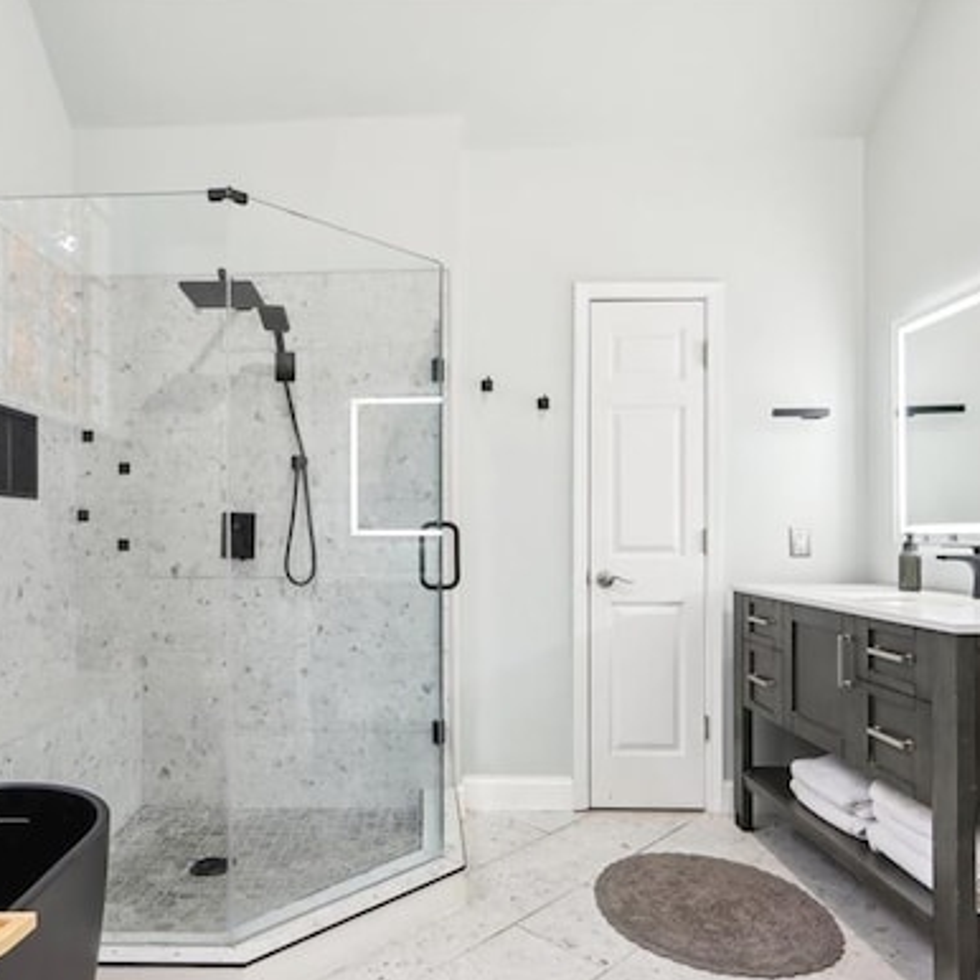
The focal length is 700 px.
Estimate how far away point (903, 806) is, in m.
1.818
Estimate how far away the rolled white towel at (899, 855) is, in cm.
179.8
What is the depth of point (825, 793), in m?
2.139
